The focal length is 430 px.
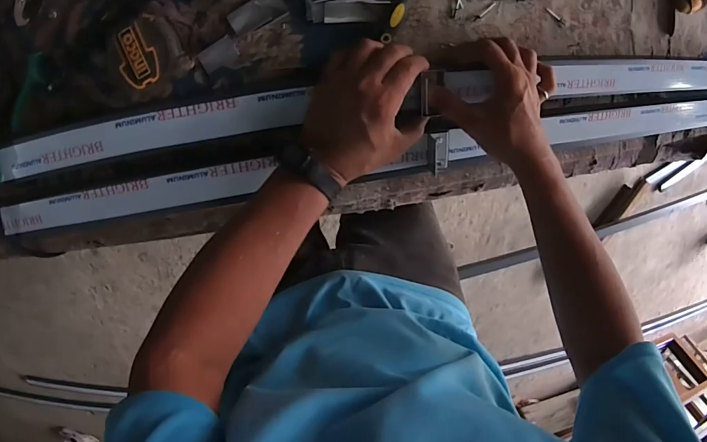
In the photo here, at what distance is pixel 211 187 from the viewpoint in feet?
1.396

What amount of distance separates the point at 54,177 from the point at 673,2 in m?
0.854

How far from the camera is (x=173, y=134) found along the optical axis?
400 millimetres

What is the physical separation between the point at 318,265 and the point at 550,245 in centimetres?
27.0

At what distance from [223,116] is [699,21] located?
28.13 inches

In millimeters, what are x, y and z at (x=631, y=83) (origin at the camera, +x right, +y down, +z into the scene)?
(377, -183, 477)

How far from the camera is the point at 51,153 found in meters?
0.381

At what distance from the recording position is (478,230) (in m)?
1.616

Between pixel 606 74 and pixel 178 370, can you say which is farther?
pixel 606 74

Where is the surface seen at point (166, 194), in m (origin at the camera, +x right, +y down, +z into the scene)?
(-0.197, -0.024, 0.421)

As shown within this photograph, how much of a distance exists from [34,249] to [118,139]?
0.224 m

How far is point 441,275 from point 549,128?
0.772ft

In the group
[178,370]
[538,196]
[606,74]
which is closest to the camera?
[178,370]

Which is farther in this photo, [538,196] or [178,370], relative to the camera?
[538,196]

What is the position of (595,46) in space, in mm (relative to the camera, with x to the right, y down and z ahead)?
(311, -224, 462)

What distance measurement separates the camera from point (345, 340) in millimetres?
393

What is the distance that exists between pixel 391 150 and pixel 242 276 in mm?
183

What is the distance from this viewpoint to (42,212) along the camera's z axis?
41.3 cm

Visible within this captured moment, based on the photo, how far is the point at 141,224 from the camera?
0.460m

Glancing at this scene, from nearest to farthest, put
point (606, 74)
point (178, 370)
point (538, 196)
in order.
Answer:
point (178, 370) < point (538, 196) < point (606, 74)

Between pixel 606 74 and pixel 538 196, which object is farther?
pixel 606 74

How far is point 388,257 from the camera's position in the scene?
54.1 cm

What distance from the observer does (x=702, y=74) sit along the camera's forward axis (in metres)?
0.492
